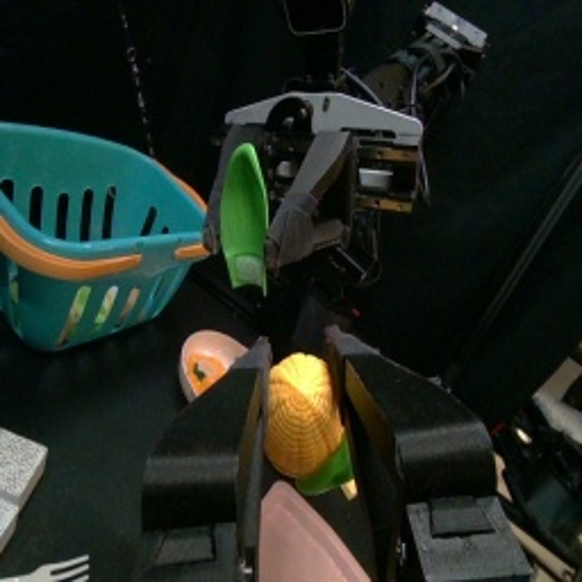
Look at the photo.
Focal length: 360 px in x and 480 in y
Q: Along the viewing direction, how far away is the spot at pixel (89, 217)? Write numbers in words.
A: Twenty-one inches
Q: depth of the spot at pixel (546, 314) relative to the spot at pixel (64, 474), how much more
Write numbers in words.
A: Thirteen inches
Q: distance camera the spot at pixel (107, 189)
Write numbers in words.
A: Twenty-two inches
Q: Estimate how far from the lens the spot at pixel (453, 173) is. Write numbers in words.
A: Twenty-five inches
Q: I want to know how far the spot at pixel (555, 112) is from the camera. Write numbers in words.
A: Twenty-three inches
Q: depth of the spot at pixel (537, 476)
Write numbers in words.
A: Twenty-three inches
